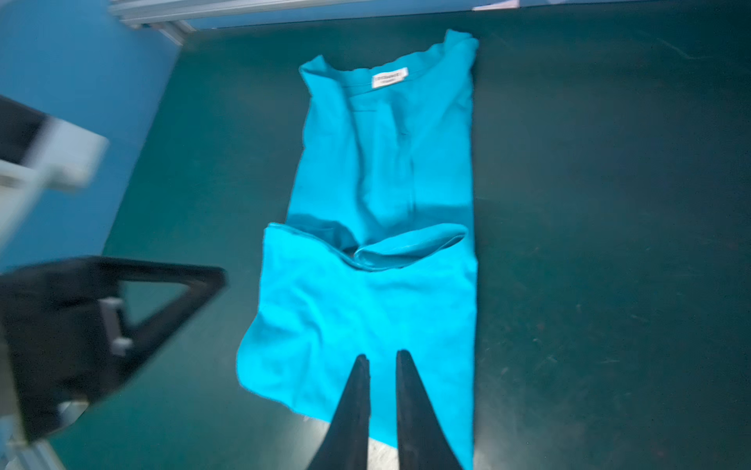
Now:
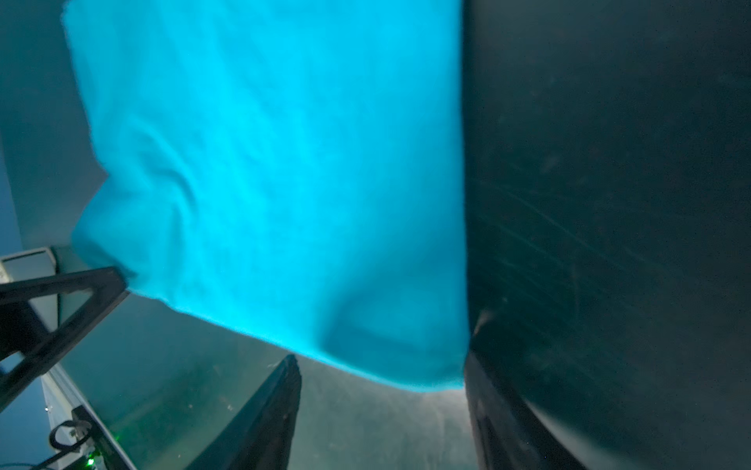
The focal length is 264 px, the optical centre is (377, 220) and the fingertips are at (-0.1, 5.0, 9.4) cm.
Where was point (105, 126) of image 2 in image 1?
[275, 289]
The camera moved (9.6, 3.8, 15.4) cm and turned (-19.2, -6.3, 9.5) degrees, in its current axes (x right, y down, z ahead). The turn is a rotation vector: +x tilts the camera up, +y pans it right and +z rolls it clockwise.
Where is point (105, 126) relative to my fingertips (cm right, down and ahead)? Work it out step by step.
In image 1: (275, 289)
Lens distortion: small
Without the rotation = (275, 289) rotated by (19.2, 6.3, -9.5) degrees = (315, 211)
Parallax in x = 315 - 105 = 210 px
Pixels from centre = 315 - 377 = -62 px
Depth = (focal length × move right - pixels from centre × move ahead) / parallax = (264 × 9.6 - (-62) × 15.4) / 210 = (2534.4 - (-954.8)) / 210 = 3489.2 / 210 = 16.6 cm
Right of the camera ≈ -17.2 cm
Down from the camera ≈ -5.5 cm
Offset = (right, down, depth) - fingertips = (-17.2, -5.5, 16.6) - (-0.1, 5.0, 9.4) = (-17.1, -10.5, 7.2) cm
Between the fingers? no
